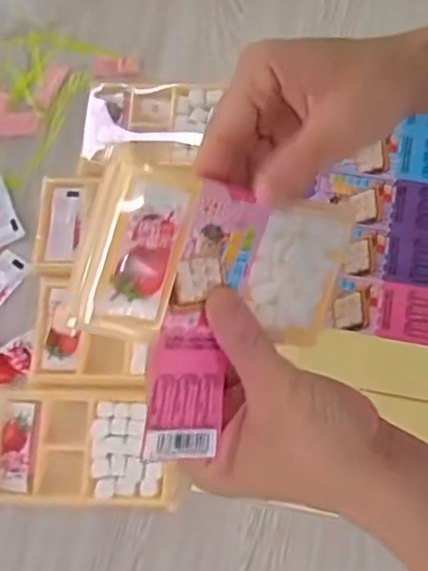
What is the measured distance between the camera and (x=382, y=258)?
0.45m

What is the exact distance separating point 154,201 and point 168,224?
12 mm

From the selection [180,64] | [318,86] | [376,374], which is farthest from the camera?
[180,64]

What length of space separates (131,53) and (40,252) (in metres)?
0.18

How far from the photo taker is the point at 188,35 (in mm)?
502

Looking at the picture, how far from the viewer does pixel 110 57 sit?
1.639ft

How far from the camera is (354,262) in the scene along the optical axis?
453 mm

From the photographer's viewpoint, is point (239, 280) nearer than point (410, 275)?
Yes

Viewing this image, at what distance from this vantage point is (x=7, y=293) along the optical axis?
498 millimetres

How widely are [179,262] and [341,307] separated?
0.714 ft

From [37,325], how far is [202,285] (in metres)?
0.25

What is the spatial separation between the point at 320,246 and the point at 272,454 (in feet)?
0.32

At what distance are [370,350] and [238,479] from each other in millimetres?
192

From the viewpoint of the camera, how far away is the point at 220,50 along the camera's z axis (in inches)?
19.22

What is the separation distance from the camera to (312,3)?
1.563 ft

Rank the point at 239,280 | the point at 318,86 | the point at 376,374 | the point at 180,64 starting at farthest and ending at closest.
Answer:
the point at 180,64 > the point at 376,374 > the point at 239,280 > the point at 318,86

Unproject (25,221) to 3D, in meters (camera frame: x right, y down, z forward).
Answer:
(-0.148, -0.054, 0.498)

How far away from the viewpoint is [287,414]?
0.27m

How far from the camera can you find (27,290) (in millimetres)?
498

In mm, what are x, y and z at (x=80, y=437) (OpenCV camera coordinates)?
(-92, 103, 471)

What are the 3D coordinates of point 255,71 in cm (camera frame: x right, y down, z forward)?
(1.8, -9.4, 25.3)

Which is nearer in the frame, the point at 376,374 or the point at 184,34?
the point at 376,374
